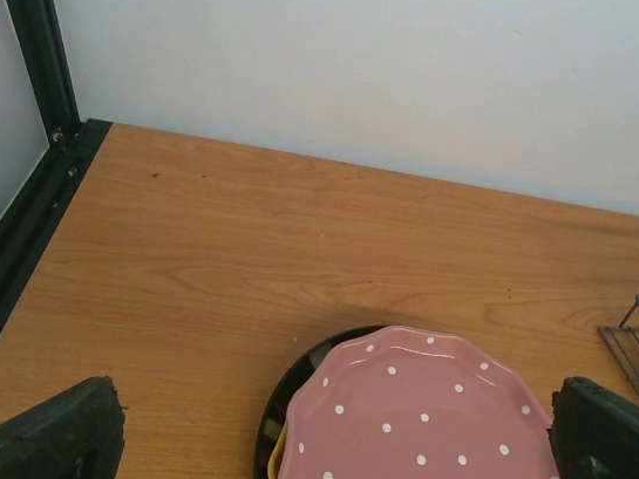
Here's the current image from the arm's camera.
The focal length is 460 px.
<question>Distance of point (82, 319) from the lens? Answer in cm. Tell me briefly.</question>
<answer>It's roughly 37.1 centimeters from the lens.</answer>
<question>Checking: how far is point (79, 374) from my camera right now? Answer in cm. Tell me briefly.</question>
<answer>I'd estimate 34.3 centimeters.</answer>
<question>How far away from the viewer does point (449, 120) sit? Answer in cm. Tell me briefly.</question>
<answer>Approximately 53.6 centimeters.</answer>
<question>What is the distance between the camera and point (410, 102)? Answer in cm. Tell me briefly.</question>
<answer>I'd say 52.0 centimeters.</answer>
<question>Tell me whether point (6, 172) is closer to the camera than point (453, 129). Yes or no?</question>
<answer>yes</answer>
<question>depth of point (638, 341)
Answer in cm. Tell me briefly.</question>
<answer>47.8 centimeters, roughly.</answer>
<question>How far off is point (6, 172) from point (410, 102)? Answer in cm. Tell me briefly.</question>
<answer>approx 43.5 centimeters</answer>
